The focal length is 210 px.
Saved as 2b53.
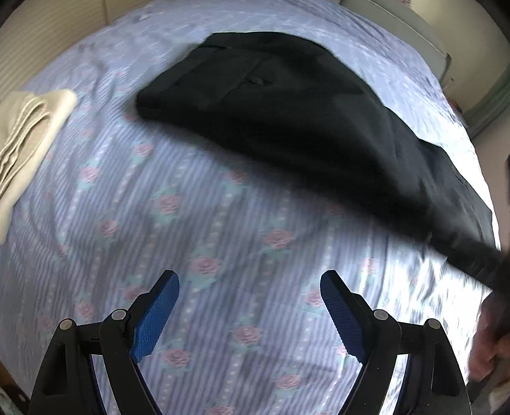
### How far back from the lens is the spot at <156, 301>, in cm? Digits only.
7.7

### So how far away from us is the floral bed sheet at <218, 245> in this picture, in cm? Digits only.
16.4

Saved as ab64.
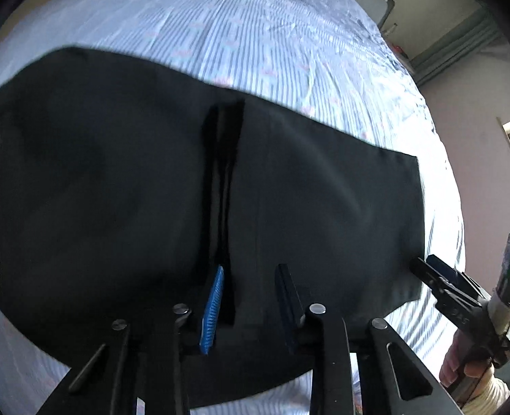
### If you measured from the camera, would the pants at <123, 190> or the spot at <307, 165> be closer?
pants at <123, 190>

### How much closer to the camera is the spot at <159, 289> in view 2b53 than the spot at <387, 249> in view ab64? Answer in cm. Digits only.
11.8

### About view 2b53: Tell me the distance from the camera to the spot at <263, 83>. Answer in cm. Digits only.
22.1

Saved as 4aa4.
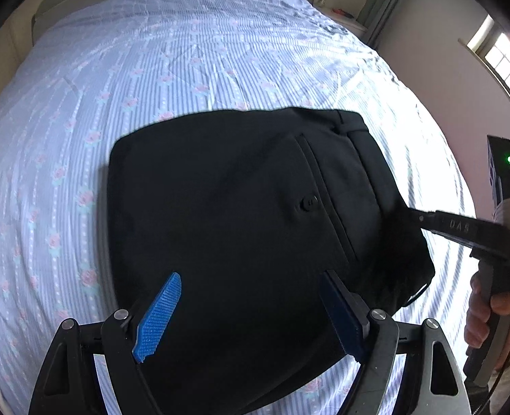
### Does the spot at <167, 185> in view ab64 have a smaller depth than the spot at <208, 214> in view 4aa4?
yes

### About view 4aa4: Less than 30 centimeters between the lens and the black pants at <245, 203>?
yes

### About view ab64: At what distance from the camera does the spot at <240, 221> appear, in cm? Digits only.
14.8

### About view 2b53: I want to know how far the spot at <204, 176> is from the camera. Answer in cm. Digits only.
18.3

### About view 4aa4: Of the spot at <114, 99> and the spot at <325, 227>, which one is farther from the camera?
spot at <114, 99>

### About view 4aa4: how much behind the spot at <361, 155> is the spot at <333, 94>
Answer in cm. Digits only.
8.5

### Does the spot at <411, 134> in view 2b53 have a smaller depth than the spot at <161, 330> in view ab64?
no

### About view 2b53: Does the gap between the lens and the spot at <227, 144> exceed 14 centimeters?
yes

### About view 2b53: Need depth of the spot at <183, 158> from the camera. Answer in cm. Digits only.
18.6

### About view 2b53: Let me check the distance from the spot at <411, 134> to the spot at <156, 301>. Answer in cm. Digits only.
43.1

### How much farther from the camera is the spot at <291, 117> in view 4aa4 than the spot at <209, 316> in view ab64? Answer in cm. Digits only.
13.5

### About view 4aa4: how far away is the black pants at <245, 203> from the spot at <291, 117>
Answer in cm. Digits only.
11.2

